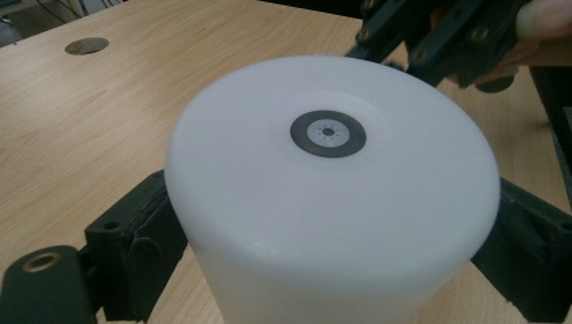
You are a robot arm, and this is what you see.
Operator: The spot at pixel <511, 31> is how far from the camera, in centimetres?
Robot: ~11.6cm
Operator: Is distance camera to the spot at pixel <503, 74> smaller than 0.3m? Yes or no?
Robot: Yes
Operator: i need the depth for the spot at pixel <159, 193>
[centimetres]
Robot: ~7.3cm
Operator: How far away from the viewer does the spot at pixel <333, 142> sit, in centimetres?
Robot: ~6.3cm
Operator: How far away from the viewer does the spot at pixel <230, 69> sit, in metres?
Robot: ~0.332m
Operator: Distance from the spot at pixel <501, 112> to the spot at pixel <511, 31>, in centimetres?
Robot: ~21.2cm
